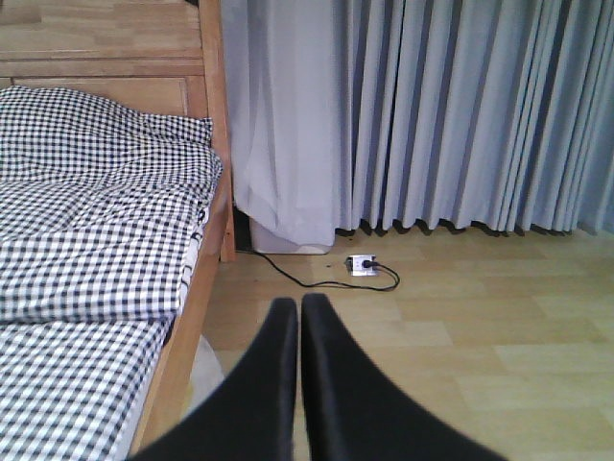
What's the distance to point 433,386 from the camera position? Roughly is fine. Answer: The depth is 135 centimeters.
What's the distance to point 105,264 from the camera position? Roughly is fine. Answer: The depth is 88 centimeters.
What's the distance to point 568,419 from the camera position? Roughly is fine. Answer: The depth is 126 centimeters.
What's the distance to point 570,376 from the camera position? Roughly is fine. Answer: The depth is 139 centimeters.
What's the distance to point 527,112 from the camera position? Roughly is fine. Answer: The depth is 191 centimeters.
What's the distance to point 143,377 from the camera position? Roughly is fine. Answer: The depth is 78 centimeters.
